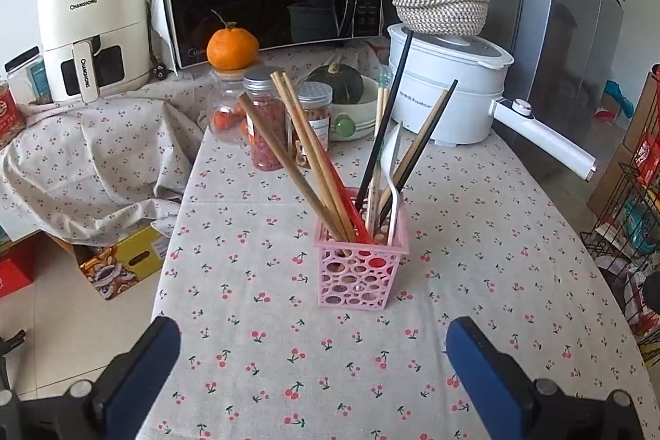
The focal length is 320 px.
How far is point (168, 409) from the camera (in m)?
0.239
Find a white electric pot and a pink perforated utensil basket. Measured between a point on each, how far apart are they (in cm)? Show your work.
White electric pot: pixel (437, 61), depth: about 41.5 cm
Pink perforated utensil basket: pixel (356, 274), depth: about 27.7 cm
Gap in the image plane: about 33.5 cm
Depth gap = 41.5 - 27.7 = 13.8 cm
Straight-line distance = sqrt(gap in the image plane^2 + depth gap^2) = sqrt(33.5^2 + 13.8^2) = 36.2 cm
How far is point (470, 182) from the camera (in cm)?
46.1
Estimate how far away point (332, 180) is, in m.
0.275
